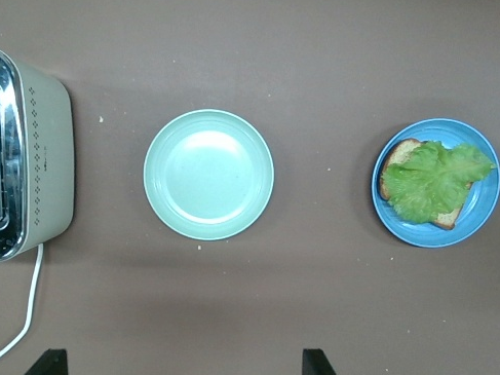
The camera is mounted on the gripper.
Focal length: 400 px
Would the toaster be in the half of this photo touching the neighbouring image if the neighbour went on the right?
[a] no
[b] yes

a

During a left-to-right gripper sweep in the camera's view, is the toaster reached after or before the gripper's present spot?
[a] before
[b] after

a

